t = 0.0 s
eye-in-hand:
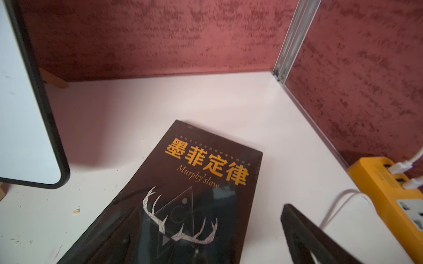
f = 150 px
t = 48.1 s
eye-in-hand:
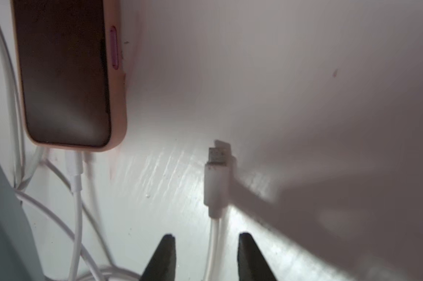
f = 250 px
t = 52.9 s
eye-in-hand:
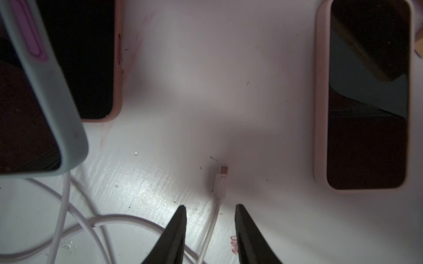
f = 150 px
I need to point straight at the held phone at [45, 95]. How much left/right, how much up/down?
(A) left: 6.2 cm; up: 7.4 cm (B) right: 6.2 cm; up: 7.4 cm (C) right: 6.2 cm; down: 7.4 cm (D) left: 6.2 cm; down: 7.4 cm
(A) left: 6.2 cm; up: 7.4 cm

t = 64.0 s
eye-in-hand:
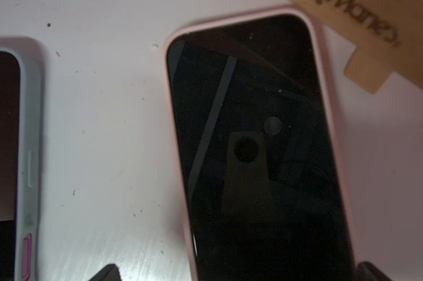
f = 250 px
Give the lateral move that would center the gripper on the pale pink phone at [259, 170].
right: 1.2 cm

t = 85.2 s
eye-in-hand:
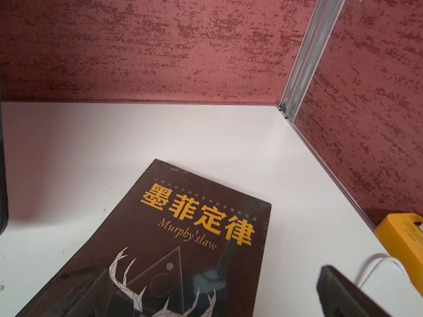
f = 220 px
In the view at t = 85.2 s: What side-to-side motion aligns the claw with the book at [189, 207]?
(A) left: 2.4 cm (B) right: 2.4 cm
(A) left: 2.4 cm

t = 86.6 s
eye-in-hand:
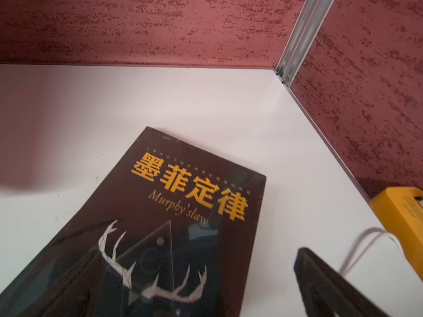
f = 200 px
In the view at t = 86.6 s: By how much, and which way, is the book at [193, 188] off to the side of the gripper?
left: 0.5 cm

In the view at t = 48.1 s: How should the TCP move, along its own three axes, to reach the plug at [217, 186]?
right: 0.6 cm; up: 0.9 cm; forward: 2.2 cm

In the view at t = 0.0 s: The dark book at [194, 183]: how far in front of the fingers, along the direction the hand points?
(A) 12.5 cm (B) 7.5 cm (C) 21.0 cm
(B) 7.5 cm

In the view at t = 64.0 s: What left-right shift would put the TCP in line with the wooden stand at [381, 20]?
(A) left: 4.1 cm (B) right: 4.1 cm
(B) right: 4.1 cm

